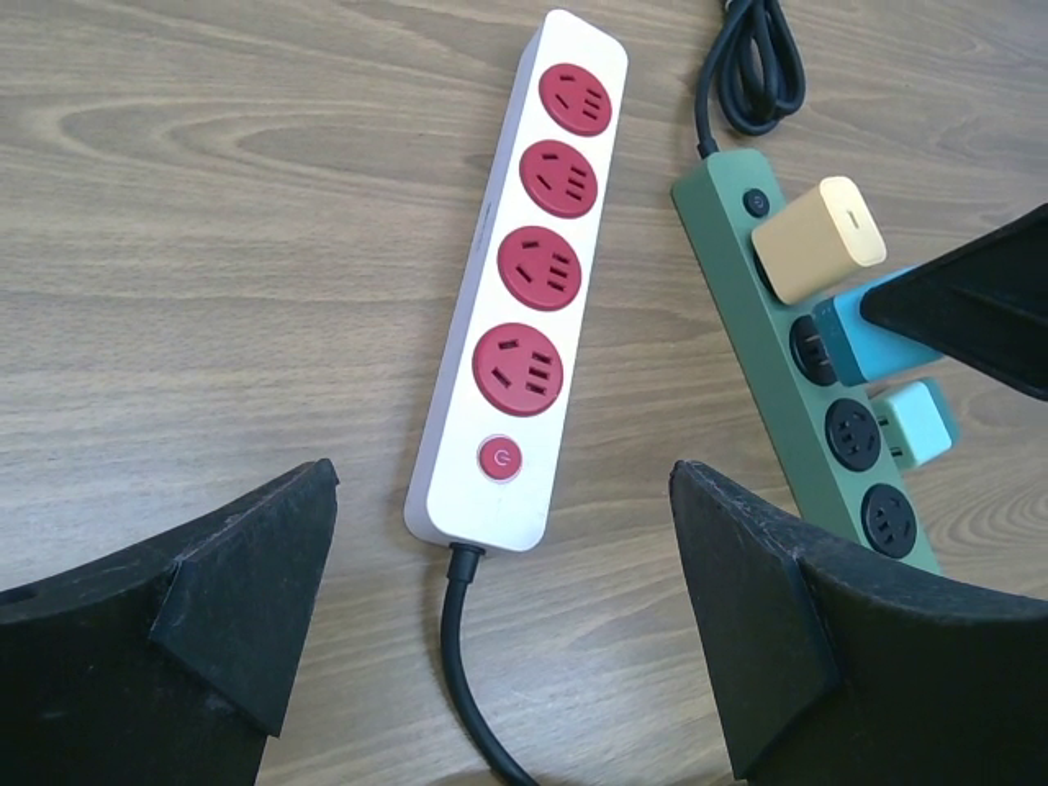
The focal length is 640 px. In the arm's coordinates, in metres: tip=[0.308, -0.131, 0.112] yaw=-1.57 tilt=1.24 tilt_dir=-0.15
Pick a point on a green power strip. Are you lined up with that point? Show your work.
Green power strip: pixel (718, 221)
Spot straight below the gripper: (416, 518)
Gap right in the image: about 0.144 m
Gap up in the image: about 0.153 m
Image right, in the arm's axes = (cos(yaw), sin(yaw)) = (cos(-1.57), sin(-1.57)) = (0.001, -1.000)
Image up, in the arm's axes = (-sin(yaw), cos(yaw)) = (1.000, 0.001)
Move = gap right * image right + gap up * image up = 0.144 * (0.001, -1.000) + 0.153 * (1.000, 0.001) = (0.153, -0.144) m
Target = tip + move = (0.308, -0.131) + (0.153, -0.144) = (0.461, -0.275) m
Distance to move = sqrt(0.153^2 + (-0.144)^2) = 0.210 m
Lined up (within 0.02 m)? 0.210 >= 0.02, so no
